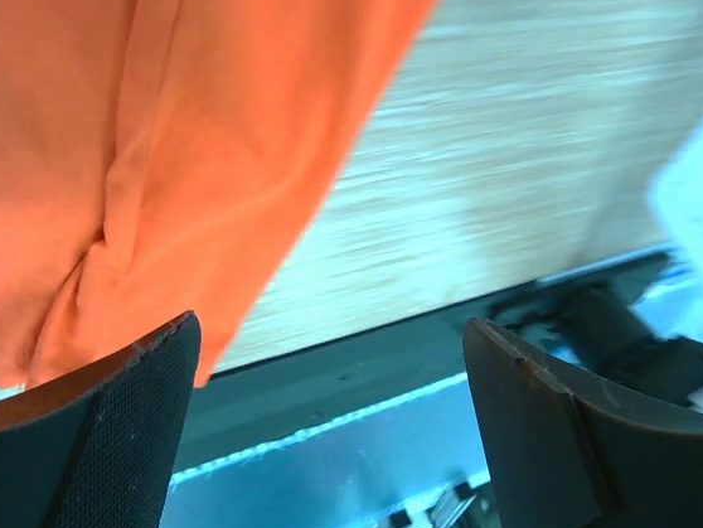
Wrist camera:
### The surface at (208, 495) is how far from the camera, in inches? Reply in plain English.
The camera is separated from the surface at (208, 495) by 16.5in.

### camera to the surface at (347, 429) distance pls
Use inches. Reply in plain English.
Seen from the camera, the surface at (347, 429) lies at a depth of 17.1in.

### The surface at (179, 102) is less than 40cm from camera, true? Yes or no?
yes

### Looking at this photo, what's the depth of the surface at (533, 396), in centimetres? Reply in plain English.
Looking through the camera, the surface at (533, 396) is about 10.0cm away.

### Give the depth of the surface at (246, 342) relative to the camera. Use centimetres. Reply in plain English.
The surface at (246, 342) is at a depth of 28.9cm.

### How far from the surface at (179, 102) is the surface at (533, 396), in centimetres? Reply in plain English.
A string stretched from the surface at (533, 396) to the surface at (179, 102) would measure 14.5cm.

